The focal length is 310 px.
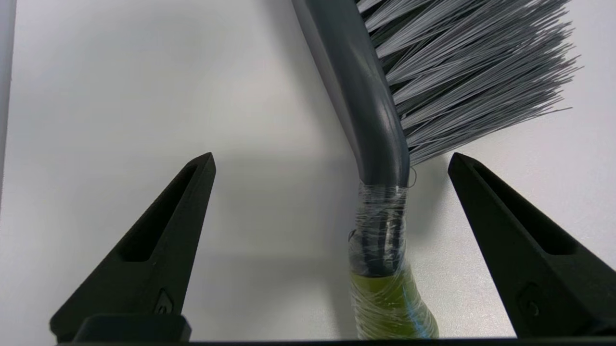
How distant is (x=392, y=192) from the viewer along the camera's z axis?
0.109 meters

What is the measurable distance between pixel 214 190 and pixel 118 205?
4.7cm

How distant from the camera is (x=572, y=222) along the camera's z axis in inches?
5.49

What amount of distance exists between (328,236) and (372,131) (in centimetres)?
5.6

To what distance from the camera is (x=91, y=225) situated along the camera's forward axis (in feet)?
0.475

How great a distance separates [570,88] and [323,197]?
0.125m

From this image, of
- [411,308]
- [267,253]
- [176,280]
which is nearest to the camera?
[176,280]

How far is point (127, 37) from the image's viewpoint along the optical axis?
15.1 cm

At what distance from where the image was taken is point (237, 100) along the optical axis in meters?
0.147

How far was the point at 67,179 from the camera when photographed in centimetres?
14.6

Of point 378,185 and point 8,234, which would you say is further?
point 8,234

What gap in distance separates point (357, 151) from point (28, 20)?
17.5cm

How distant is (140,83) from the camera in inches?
5.86

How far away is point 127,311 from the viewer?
0.198 feet

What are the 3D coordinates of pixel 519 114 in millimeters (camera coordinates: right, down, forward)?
(79, -24, 119)

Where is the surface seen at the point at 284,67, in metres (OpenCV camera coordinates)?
(-0.014, -0.052, 0.148)

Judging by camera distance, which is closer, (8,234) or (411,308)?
(411,308)

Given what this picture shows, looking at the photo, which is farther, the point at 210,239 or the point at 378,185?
the point at 210,239

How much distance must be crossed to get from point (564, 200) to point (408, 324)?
9.7 cm

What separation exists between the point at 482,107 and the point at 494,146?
1.30 inches

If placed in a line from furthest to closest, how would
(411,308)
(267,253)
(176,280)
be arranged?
(267,253), (411,308), (176,280)

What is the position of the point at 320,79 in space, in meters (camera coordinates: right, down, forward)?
(0.004, -0.046, 0.145)

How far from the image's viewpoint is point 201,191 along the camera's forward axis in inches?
4.06
